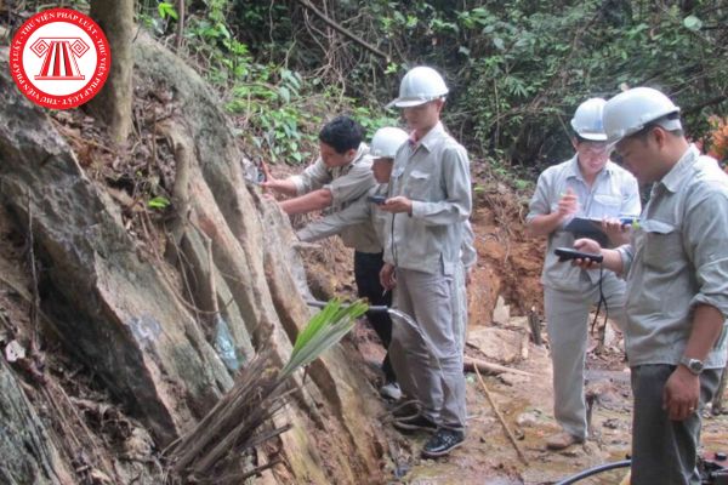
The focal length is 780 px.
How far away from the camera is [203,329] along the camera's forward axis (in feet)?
11.4

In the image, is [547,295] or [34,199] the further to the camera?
[547,295]

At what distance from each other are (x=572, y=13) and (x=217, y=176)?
7.77 meters

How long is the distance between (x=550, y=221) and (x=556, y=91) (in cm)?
630

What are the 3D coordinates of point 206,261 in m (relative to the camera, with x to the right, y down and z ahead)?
(-0.73, 0.09, 3.64)

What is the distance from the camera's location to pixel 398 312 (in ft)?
15.6

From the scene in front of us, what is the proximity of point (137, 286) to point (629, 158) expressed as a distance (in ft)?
6.40

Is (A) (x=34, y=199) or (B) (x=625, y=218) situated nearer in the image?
(A) (x=34, y=199)

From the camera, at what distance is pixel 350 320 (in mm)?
2982

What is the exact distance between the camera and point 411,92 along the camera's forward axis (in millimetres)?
4609

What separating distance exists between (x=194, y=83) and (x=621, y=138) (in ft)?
7.74

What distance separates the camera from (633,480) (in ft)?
9.55

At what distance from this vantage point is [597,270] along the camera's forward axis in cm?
464

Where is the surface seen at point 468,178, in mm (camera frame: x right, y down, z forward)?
(621, -377, 4613)

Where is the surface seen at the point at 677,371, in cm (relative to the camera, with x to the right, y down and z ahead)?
(110, 45, 274)

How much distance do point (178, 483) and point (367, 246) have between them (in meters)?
2.89

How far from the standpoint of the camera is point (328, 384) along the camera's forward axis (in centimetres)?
449

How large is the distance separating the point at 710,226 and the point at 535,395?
363cm

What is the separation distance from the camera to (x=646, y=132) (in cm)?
283

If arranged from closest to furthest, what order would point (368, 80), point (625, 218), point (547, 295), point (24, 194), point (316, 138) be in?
point (24, 194), point (625, 218), point (547, 295), point (316, 138), point (368, 80)

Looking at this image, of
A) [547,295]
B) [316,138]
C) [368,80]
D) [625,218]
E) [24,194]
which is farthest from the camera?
[368,80]

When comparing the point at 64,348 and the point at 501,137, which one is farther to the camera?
the point at 501,137

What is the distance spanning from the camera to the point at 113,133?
11.5ft
